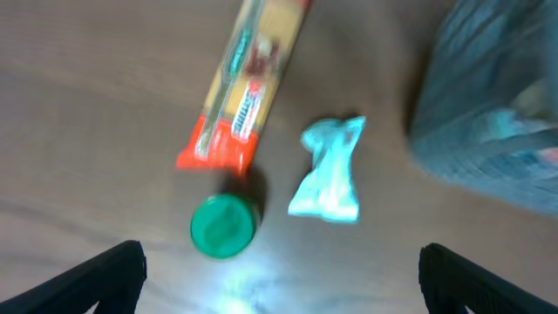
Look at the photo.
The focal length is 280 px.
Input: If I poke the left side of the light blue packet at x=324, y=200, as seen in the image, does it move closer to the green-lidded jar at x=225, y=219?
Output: no
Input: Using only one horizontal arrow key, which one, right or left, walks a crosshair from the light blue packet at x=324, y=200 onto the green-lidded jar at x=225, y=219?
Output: left
